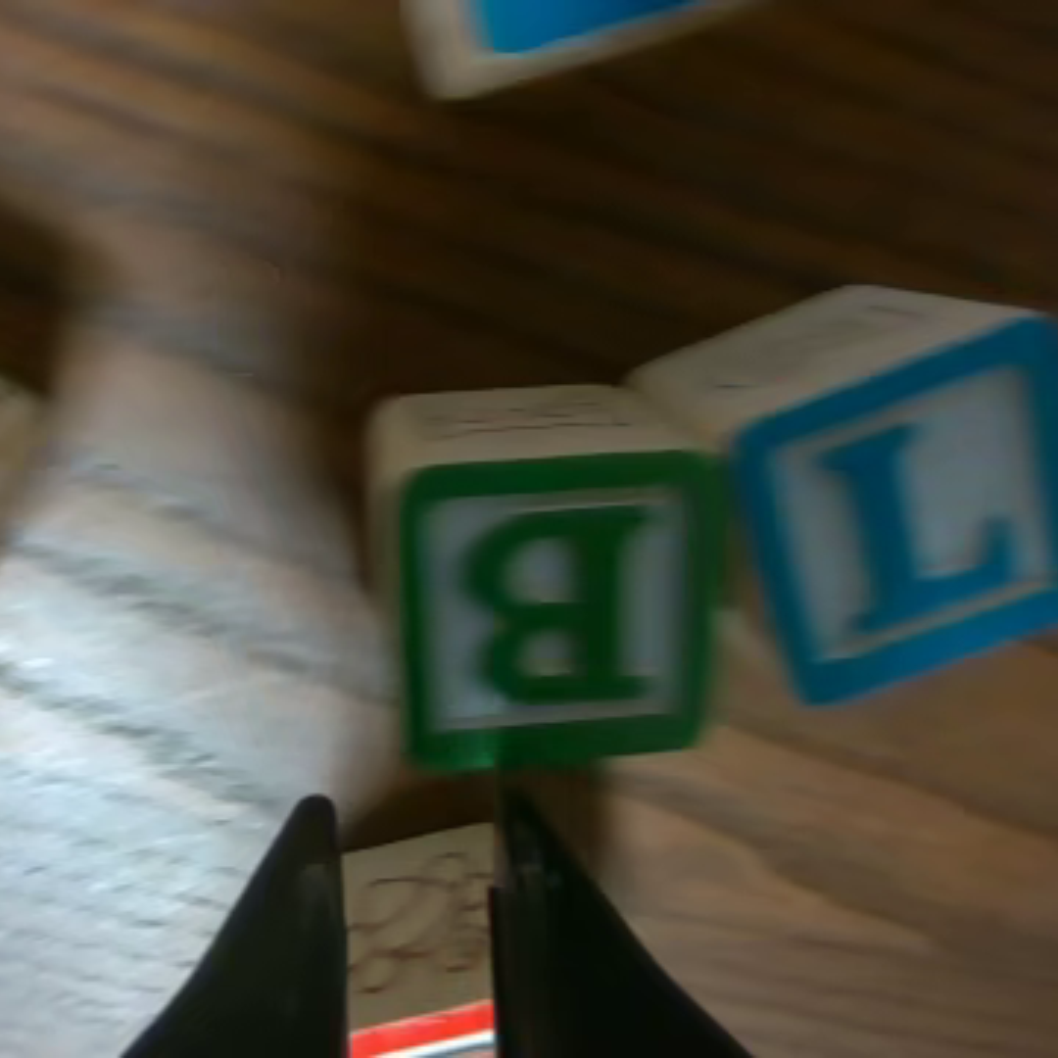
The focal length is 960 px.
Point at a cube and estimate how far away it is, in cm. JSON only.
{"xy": [548, 495], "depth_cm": 8.3}
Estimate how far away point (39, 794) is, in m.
0.123
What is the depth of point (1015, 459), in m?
0.084
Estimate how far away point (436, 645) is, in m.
0.087
